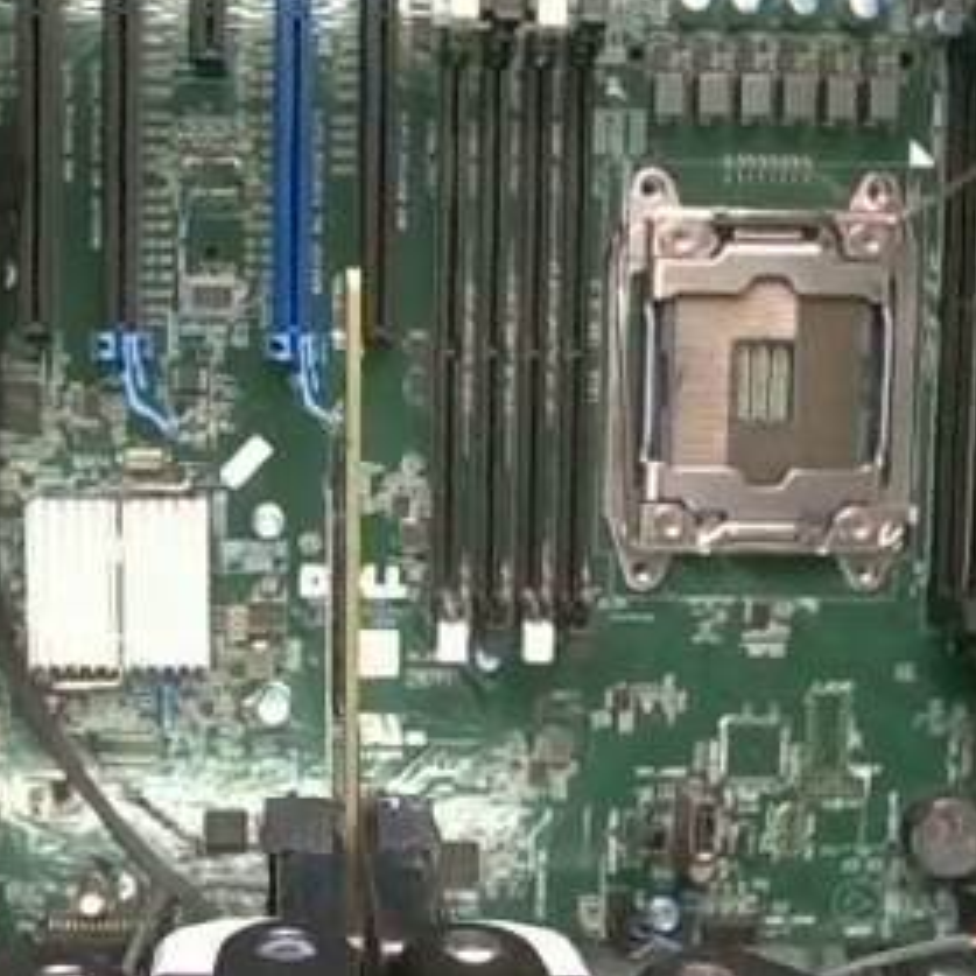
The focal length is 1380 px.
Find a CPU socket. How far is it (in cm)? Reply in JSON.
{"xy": [760, 320], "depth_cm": 33.7}
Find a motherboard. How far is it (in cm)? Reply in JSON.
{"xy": [505, 134], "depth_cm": 33.4}
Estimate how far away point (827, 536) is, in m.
0.338
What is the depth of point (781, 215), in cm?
33.3
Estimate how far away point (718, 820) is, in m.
0.347
